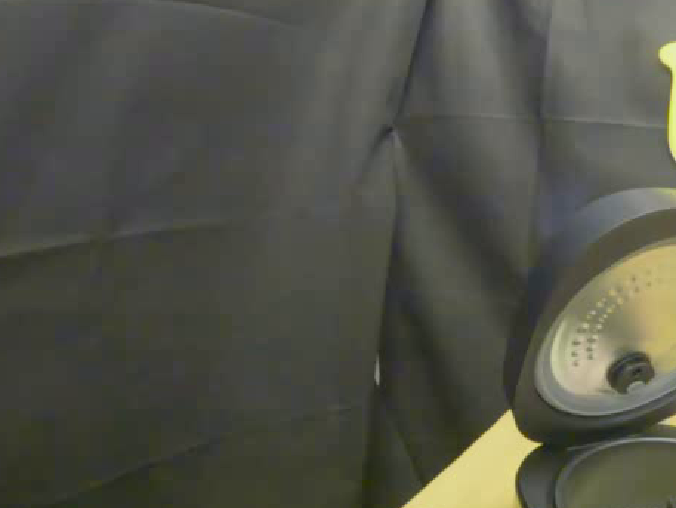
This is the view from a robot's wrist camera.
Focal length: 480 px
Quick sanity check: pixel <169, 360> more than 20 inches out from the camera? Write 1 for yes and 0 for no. 1
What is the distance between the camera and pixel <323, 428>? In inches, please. About 37.6 inches
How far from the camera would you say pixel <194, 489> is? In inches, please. About 30.2 inches
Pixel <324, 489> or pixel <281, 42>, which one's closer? Pixel <281, 42>
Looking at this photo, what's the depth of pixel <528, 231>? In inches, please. About 34.7 inches
